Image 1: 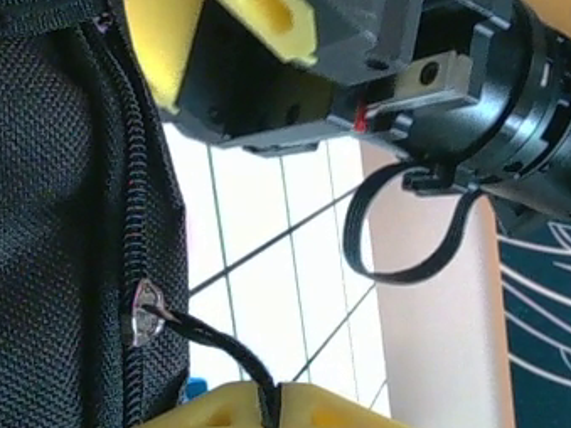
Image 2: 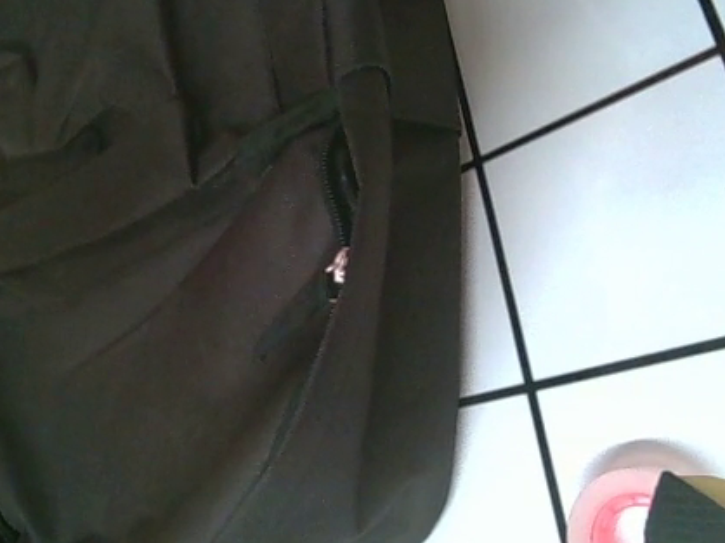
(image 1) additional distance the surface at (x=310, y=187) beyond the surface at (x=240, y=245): 4.5 in.
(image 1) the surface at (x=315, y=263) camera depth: 20.6 in.
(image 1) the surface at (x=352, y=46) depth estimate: 5.0 in.
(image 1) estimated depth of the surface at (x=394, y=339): 29.9 in.
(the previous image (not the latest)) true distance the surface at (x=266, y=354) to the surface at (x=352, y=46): 13.0 in.
